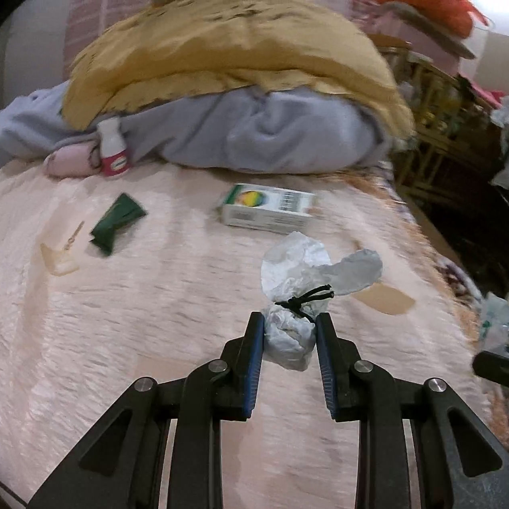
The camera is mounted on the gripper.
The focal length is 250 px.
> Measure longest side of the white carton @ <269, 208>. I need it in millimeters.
Approximately 105 mm.
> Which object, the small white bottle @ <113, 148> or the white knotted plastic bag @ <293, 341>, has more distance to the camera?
The small white bottle.
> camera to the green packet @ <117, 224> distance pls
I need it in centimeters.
Approximately 24.1 cm.
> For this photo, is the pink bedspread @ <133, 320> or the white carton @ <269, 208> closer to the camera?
The pink bedspread.
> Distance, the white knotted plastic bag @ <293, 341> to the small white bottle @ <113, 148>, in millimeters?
Approximately 424 mm.
